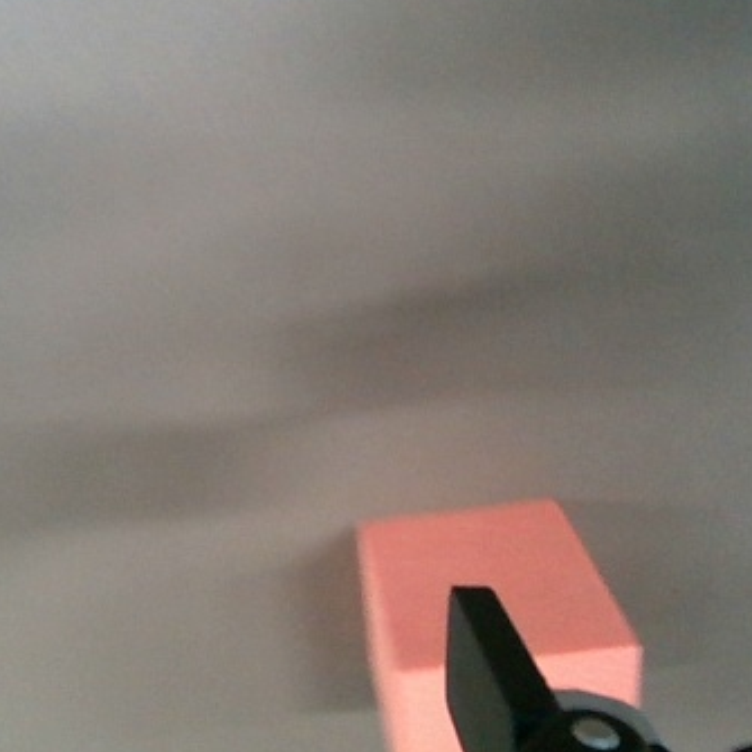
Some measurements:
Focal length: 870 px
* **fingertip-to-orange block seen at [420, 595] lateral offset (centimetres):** right 5.5
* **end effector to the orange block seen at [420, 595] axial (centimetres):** 5.7
